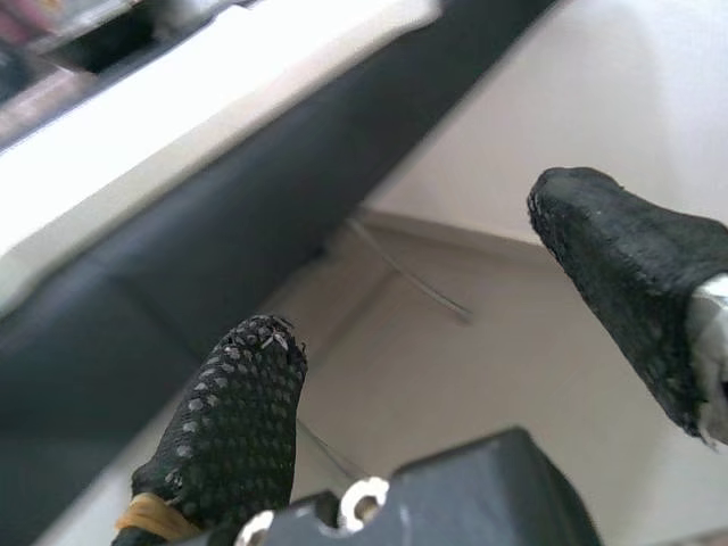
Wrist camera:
Quick check: how far is the spot at pixel (249, 387) from the spot at pixel (667, 81), in cm? Number only. -> 62.7
Find the depth of the spot at pixel (208, 440). (Unit: cm) Number only. -> 7.4
What depth does the camera see the spot at pixel (319, 528) at, in cm? Number only. -> 4.8
Seen from the camera, which is farther off, the spot at pixel (157, 518) or the spot at pixel (667, 81)? -> spot at pixel (667, 81)
How far apart are the spot at pixel (228, 504) and the spot at pixel (157, 518) in real space, point to point, in cm? Number only. -> 1.0
What's the as-the-crow-flies distance from the spot at pixel (319, 528) to the spot at pixel (208, 440), in cm? Number only. -> 3.3
